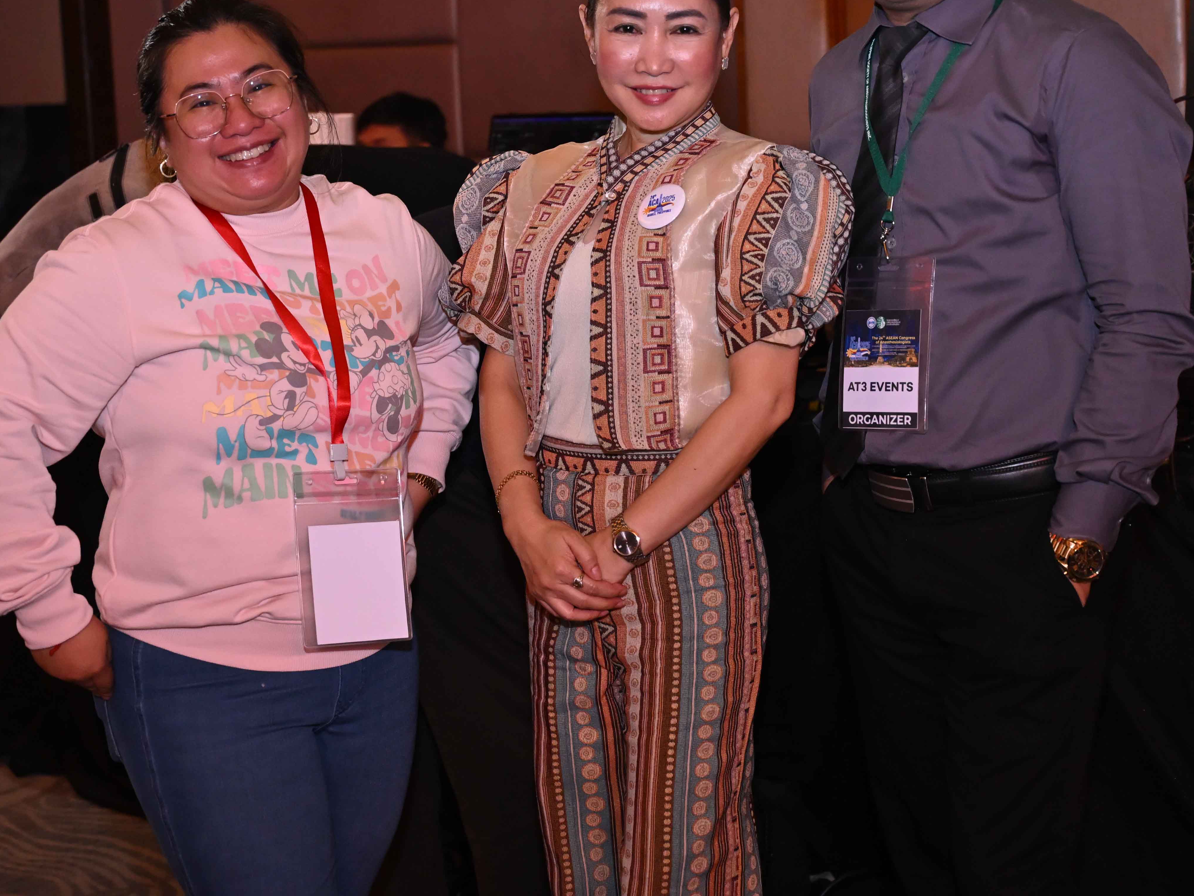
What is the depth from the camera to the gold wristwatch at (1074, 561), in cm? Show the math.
Opposite edges: (1054, 554), (1106, 554)
Physical span parallel to the image plane ≈ 5.2 cm
Apparent span = 1106 - 1054 = 52 px
Focal length ≈ 2570 px
Depth = focal length × physical span / apparent span = 2570 × 5.2 / 52 = 257.0 cm
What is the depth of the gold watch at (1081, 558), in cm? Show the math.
Opposite edges: (1054, 555), (1106, 555)
Physical span parallel to the image plane ≈ 5.1 cm
Apparent span = 1106 - 1054 = 52 px
Depth = focal length × physical span / apparent span = 2570 × 5.1 / 52 = 252.1 cm
